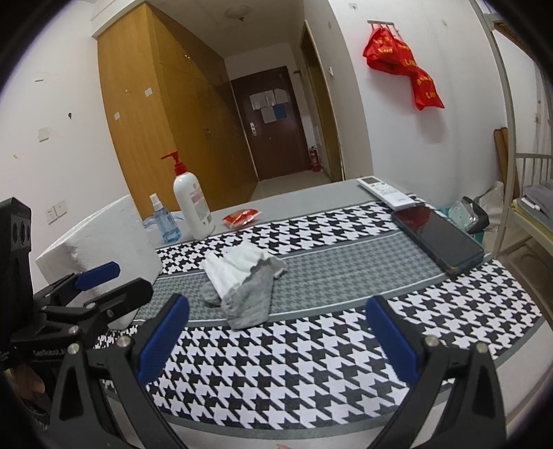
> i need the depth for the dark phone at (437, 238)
22.5 centimetres
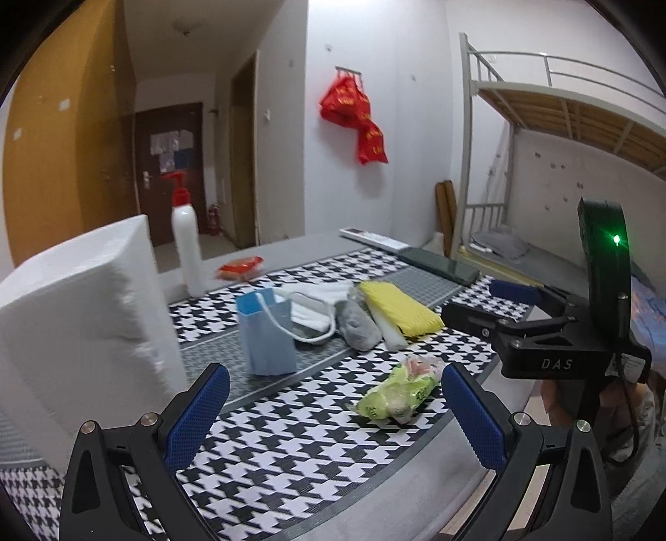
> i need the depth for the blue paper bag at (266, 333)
19.5 centimetres
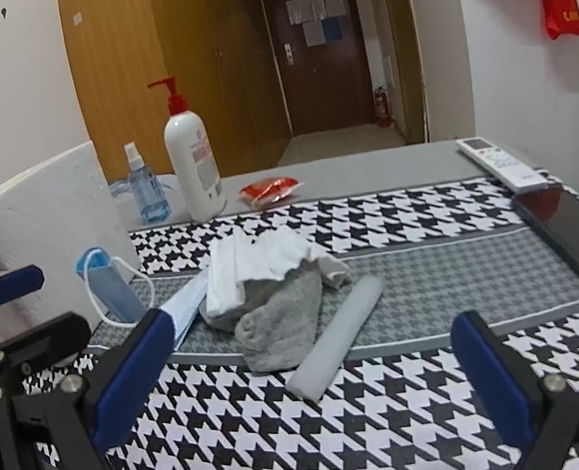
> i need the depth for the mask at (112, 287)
19.9 centimetres
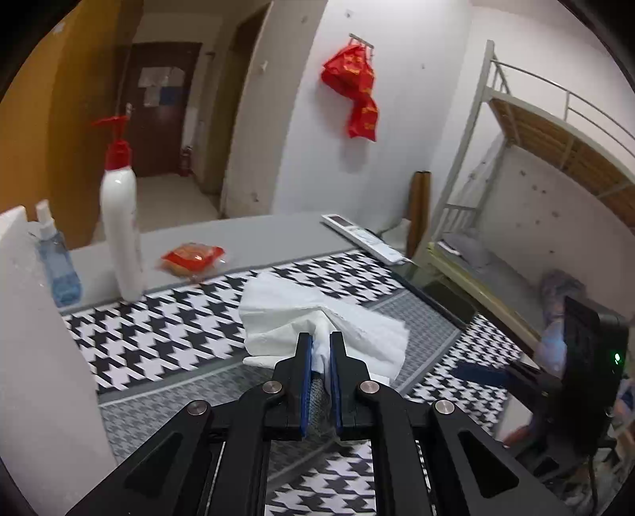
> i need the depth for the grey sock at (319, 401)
10.6 centimetres
